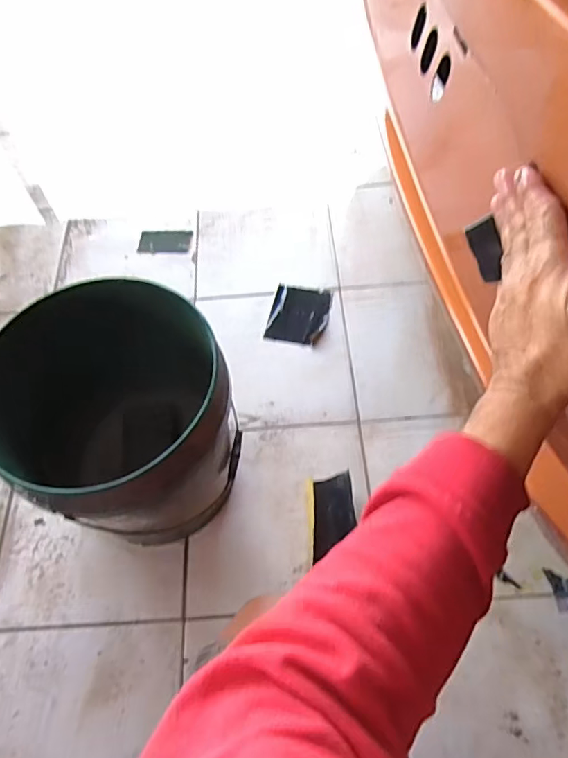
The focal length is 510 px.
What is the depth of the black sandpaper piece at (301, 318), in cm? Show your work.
Opposite edges: (270, 310), (328, 320)
Physical size ≈ 11.8 cm
Size in pixels = √((328 − 270)² + (320 − 310)²) = 59 px
Depth = focal length × physical size / size in pixels = 510 × 11.8 / 59 = 102.0 cm
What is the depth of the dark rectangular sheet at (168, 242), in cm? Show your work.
Opposite edges: (138, 242), (192, 242)
Physical size ≈ 12.0 cm
Size in pixels = 192 − 138 = 54 px
Depth = focal length × physical size / size in pixels = 510 × 12.0 / 54 = 113.3 cm
